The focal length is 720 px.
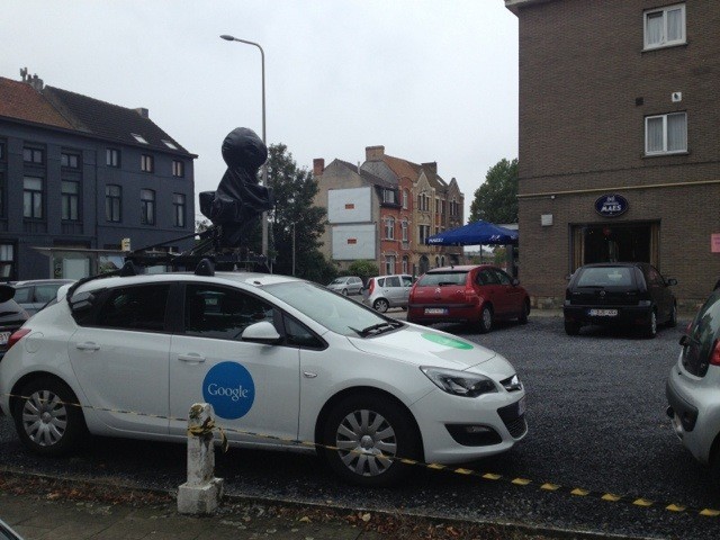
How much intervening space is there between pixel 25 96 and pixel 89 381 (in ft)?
129

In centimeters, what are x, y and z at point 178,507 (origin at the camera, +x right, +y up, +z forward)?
(-121, -158, 477)

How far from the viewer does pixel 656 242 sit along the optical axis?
67.6ft

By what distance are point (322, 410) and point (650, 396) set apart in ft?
15.2

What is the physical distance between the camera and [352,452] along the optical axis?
509 cm

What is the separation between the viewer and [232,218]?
8531mm

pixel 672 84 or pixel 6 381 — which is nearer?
pixel 6 381

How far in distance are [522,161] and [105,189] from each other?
27.5 m

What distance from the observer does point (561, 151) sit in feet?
71.6

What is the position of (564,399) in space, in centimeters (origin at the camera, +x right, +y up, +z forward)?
(228, -145, 800)

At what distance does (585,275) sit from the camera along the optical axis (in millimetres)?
14312

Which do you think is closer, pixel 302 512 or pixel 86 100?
pixel 302 512

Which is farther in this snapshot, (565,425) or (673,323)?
(673,323)

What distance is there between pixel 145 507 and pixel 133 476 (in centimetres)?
78

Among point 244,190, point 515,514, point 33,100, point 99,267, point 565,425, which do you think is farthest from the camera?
point 33,100

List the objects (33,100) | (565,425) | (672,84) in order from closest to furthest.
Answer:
(565,425)
(672,84)
(33,100)

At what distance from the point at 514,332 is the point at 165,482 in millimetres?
11307

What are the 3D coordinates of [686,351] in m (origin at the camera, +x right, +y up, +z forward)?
(2.42, -0.60, 5.31)

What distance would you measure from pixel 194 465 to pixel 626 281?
11.0 meters

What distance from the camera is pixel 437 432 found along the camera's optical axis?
16.2 feet

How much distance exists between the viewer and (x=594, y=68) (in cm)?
2133

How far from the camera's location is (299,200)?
198ft

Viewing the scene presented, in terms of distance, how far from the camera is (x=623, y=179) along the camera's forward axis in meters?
20.8
